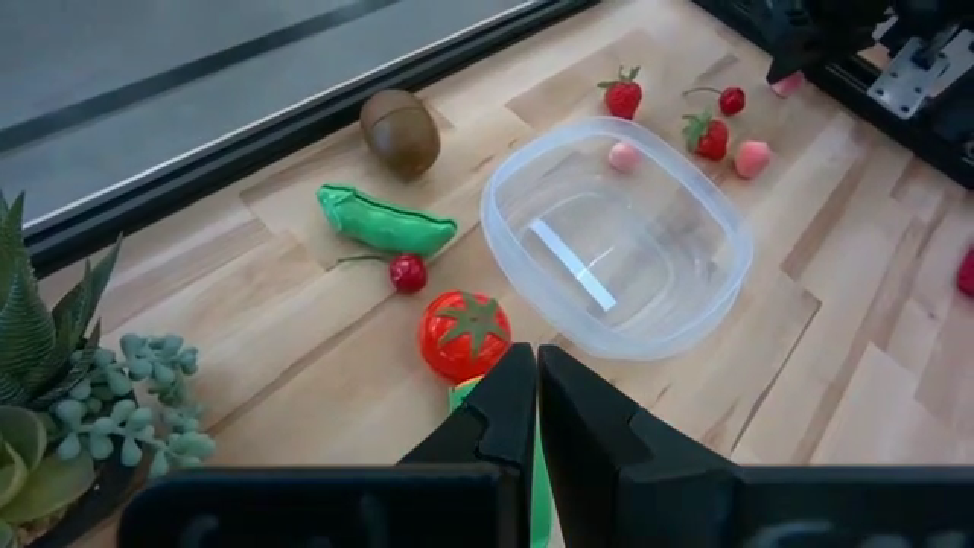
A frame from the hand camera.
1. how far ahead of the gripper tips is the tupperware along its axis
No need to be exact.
271 mm
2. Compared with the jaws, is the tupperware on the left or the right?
right
